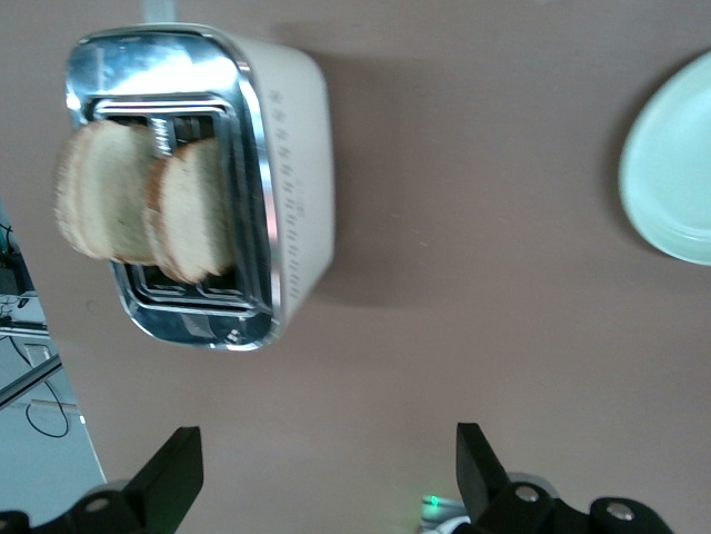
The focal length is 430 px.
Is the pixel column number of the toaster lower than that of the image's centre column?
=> Yes
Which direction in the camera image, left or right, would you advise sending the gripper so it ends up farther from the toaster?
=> Right
